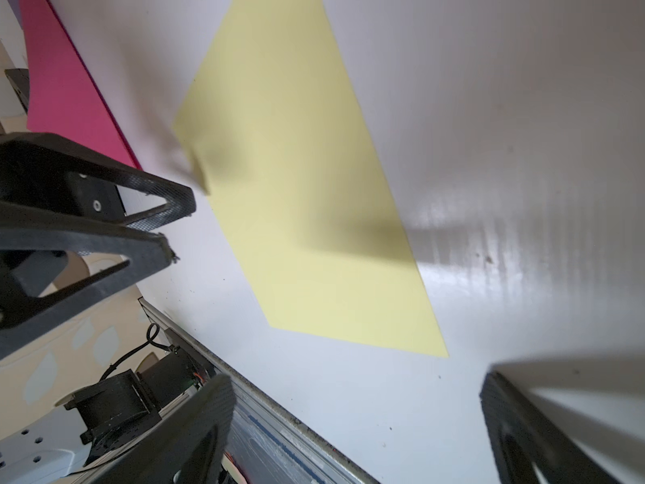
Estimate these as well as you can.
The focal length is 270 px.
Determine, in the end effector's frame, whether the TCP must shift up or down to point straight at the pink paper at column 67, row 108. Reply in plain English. In gripper coordinates, pointing straight at the pink paper at column 67, row 108 requires the gripper to move up.
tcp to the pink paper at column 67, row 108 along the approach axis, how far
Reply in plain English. The along-axis distance from the fingertips to the pink paper at column 67, row 108 works out to 201 mm.
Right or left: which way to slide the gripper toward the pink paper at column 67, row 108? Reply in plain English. From the hand's current position, the pink paper at column 67, row 108 is to the left.
